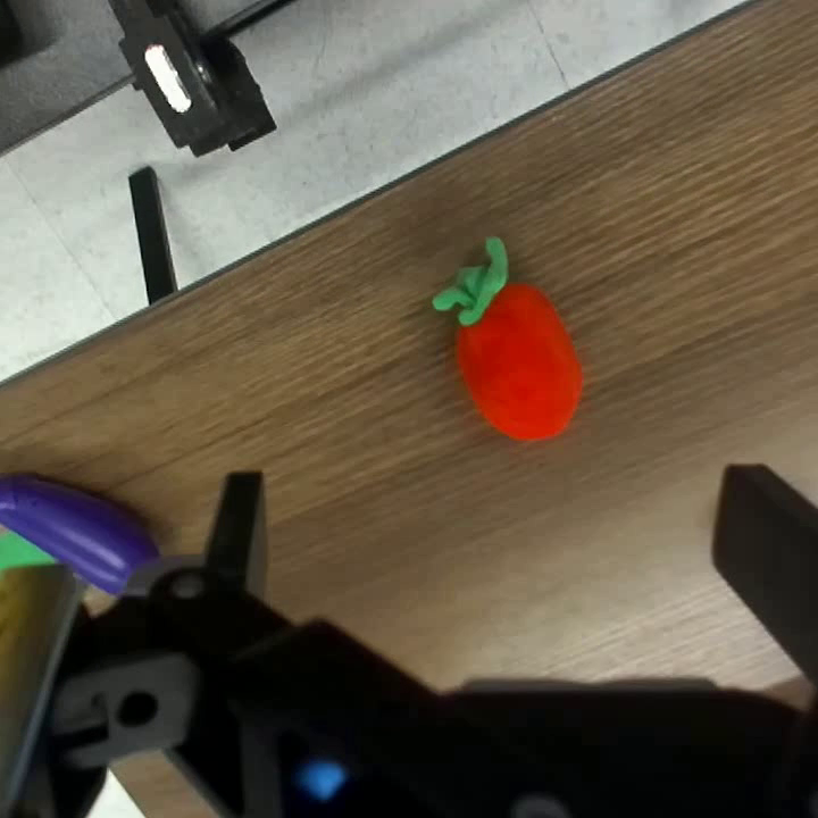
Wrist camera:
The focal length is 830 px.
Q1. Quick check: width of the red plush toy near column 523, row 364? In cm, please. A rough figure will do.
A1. 4 cm.

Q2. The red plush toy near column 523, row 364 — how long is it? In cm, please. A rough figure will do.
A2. 7 cm.

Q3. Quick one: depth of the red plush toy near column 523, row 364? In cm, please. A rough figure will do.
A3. 29 cm.

